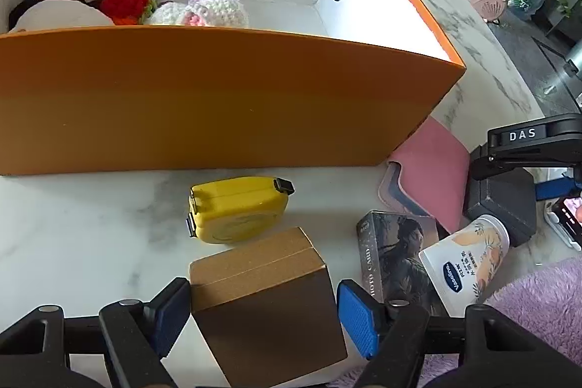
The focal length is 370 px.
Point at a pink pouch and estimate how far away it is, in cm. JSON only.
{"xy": [429, 174], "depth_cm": 27.4}
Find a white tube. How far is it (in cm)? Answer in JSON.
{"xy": [464, 258], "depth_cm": 22.8}
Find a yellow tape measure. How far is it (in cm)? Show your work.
Location: (238, 208)
Edges: (187, 217), (287, 202)
Size in pixels = sqrt((287 - 187)**2 + (217 - 202)**2) = 101 px
Real size ~ 5.4 cm
Depth = focal length * real size / size in pixels = 370 * 5.4 / 101 = 19.8 cm
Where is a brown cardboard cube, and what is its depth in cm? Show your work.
Location: (265, 313)
Edges: (202, 335), (332, 289)
Size in pixels = sqrt((332 - 202)**2 + (335 - 289)**2) = 138 px
Real size ~ 5.1 cm
Depth = focal length * real size / size in pixels = 370 * 5.1 / 138 = 13.7 cm
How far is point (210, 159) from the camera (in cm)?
23.7
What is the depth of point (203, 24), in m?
0.20
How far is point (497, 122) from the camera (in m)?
0.38
